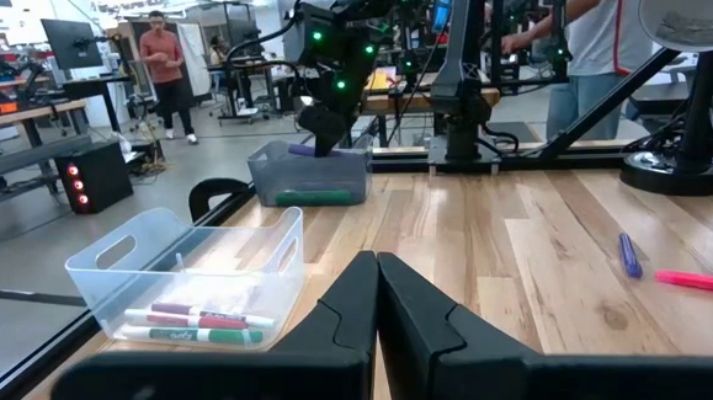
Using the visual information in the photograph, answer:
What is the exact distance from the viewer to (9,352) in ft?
4.944

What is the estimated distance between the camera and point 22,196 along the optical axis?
3.462m

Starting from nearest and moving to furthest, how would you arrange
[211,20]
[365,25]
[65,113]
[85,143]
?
1. [365,25]
2. [85,143]
3. [65,113]
4. [211,20]

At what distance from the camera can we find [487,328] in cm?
6.7

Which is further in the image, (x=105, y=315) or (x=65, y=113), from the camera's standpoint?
(x=65, y=113)

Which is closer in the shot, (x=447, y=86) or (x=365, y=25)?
(x=365, y=25)

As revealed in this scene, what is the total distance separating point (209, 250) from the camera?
52.8 centimetres

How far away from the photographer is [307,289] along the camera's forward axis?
43.0cm

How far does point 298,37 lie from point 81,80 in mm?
3714

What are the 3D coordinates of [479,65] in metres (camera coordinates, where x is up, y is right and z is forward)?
(0.232, 0.213, 0.697)

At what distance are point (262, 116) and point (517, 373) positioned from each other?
18.020 ft

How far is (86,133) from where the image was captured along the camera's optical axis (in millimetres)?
3179

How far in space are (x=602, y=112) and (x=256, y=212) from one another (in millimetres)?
603

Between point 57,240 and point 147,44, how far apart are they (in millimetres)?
2213

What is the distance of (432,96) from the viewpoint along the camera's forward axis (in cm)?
69.9

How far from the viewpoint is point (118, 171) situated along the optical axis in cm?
313.6

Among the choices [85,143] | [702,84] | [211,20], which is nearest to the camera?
[702,84]

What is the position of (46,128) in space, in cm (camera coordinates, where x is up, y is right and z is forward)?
(60.7, -263.8, 328.5)

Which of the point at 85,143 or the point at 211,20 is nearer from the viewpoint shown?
the point at 85,143

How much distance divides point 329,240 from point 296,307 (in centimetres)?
14.3

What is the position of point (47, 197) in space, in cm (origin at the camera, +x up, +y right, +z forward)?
(2.2, -270.1, 337.3)

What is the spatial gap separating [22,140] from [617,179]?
397.7 centimetres

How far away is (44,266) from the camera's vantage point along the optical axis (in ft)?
7.175
